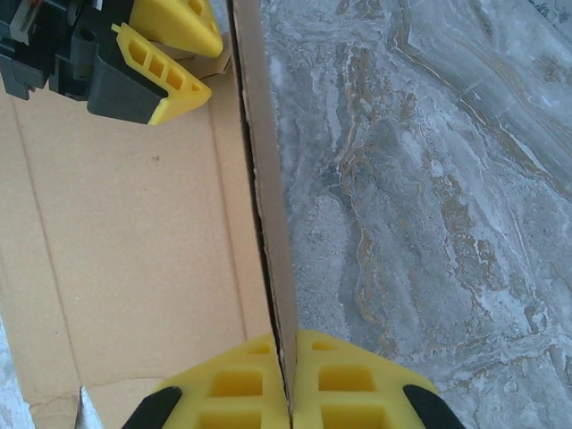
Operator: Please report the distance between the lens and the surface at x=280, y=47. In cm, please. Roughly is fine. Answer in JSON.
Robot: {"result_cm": 36}
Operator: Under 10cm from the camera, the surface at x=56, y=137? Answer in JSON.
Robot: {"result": false}
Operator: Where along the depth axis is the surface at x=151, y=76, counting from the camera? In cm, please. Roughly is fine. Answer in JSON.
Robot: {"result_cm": 18}
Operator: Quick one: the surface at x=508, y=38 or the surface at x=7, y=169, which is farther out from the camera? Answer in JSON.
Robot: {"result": "surface at x=508, y=38"}
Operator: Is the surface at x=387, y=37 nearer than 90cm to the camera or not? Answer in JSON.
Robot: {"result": true}
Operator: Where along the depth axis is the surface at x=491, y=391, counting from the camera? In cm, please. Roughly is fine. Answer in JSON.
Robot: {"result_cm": 32}
